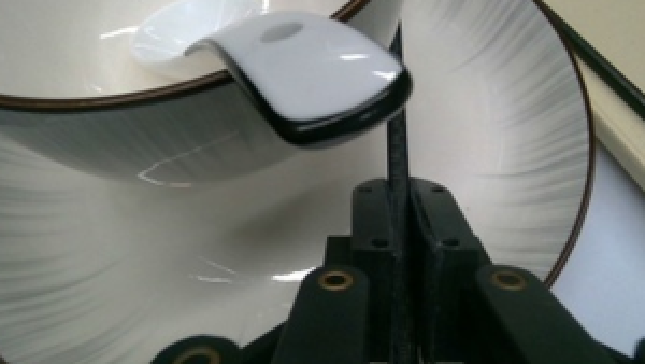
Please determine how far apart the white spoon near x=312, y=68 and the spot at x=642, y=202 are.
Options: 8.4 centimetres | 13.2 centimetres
13.2 centimetres
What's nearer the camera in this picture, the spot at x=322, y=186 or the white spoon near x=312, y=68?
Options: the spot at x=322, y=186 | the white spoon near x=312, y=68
the white spoon near x=312, y=68
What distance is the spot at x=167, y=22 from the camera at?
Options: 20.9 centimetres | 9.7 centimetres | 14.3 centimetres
14.3 centimetres
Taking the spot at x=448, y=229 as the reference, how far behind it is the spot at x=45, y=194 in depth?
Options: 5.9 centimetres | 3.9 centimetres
5.9 centimetres
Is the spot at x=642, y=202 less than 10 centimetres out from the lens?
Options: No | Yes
No
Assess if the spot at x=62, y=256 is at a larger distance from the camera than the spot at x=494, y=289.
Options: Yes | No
Yes
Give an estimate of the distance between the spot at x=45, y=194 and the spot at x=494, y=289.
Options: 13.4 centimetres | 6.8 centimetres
13.4 centimetres
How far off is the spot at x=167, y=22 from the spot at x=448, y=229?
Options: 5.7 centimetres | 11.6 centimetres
11.6 centimetres
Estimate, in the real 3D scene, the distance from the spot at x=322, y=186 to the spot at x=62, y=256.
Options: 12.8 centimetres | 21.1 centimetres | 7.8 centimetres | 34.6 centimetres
7.8 centimetres
